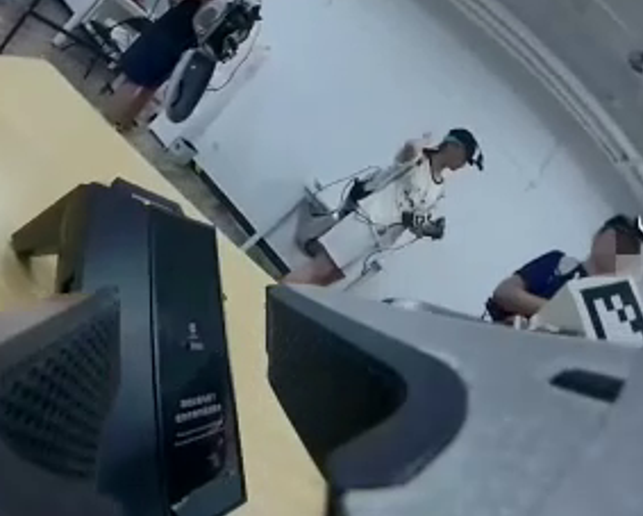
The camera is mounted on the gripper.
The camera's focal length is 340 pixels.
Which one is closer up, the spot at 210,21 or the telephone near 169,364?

The telephone near 169,364 is nearer the lens.

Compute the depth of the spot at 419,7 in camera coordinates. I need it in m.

The spot at 419,7 sits about 2.844 meters away.

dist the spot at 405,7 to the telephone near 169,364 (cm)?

Looks like 367.8 centimeters.

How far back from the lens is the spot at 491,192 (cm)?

About 318.8 centimeters from the camera.

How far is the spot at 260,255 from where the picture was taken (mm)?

About 2995 millimeters.

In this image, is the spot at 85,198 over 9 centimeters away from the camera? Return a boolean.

true

